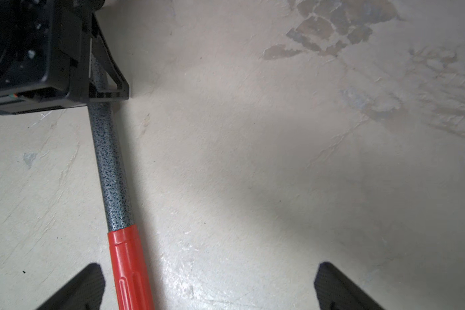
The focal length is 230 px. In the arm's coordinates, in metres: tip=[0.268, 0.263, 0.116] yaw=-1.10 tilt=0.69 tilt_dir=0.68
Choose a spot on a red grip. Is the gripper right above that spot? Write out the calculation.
Red grip: pixel (131, 282)
Spot straight below the gripper: (231, 239)
Gap right in the image: about -0.082 m
Gap up in the image: about -0.031 m
Image right, in the arm's axes = (cos(yaw), sin(yaw)) = (cos(-1.10), sin(-1.10)) = (0.454, -0.891)
Image up, in the arm's axes = (-sin(yaw), cos(yaw)) = (0.891, 0.454)
Move = gap right * image right + gap up * image up = -0.082 * (0.454, -0.891) + (-0.031) * (0.891, 0.454) = (-0.065, 0.059) m
New position = tip + move = (0.268, 0.263) + (-0.065, 0.059) = (0.203, 0.322) m
Length of the move = sqrt((-0.065)^2 + 0.059^2) = 0.088 m
Lined up (within 0.02 m)? 0.088 >= 0.02, so no
